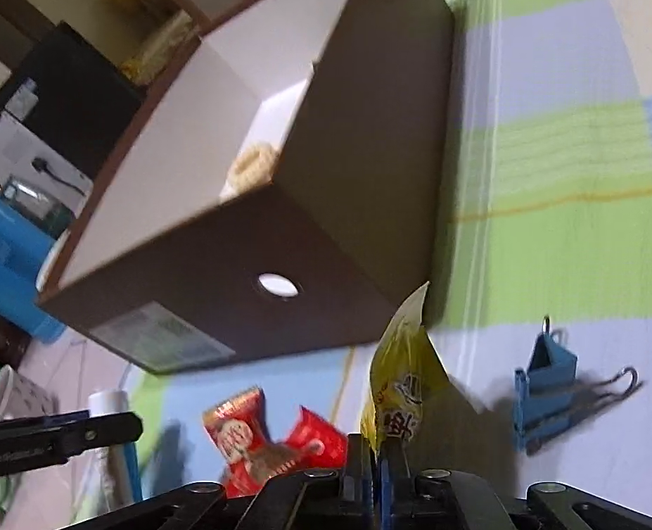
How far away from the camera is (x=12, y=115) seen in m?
0.922

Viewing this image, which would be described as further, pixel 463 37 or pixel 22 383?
pixel 22 383

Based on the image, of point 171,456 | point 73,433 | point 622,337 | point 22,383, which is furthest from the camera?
point 22,383

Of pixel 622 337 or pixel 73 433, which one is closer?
pixel 622 337

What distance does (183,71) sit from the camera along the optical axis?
497 mm

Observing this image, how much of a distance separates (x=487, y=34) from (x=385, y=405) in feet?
1.211

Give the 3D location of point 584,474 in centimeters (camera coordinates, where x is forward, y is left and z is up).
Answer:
(17.4, -9.9, -7.9)

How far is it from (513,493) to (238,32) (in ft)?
1.626

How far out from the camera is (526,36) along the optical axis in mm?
363

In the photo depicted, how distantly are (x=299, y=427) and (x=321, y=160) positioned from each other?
0.135m

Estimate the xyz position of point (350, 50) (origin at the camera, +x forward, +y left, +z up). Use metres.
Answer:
(0.265, -0.011, 0.115)

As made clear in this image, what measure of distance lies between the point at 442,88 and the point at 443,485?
328 mm

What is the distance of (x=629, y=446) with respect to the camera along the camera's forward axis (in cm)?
16.8

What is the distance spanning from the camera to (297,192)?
20.3 centimetres

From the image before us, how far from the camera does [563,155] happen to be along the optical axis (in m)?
0.273

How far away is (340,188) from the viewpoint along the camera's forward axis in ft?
0.748

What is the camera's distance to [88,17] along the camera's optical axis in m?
3.980
